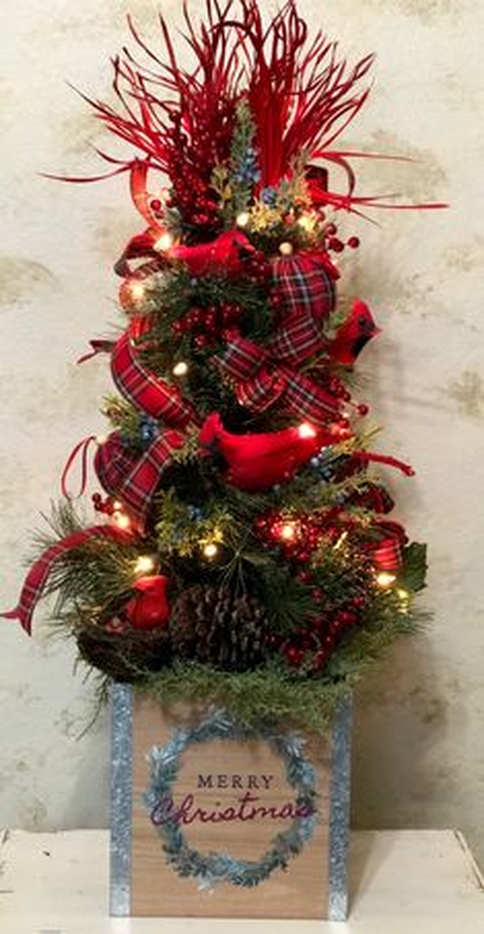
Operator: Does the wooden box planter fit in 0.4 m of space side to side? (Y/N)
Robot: Y.
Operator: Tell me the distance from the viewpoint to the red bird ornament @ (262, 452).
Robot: 1.20 m.
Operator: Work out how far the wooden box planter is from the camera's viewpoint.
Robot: 1.23 m.
